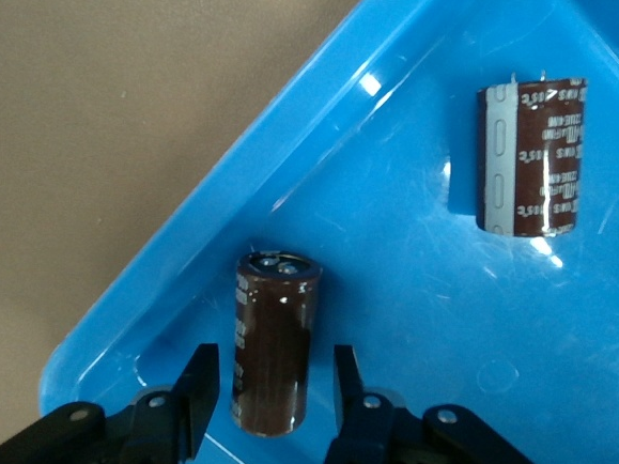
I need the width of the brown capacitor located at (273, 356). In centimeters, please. roughly 2.6 centimeters
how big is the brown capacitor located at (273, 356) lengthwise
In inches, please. Roughly 2.6 inches.
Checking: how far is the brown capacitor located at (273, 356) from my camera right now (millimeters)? Roughly 137 millimeters.
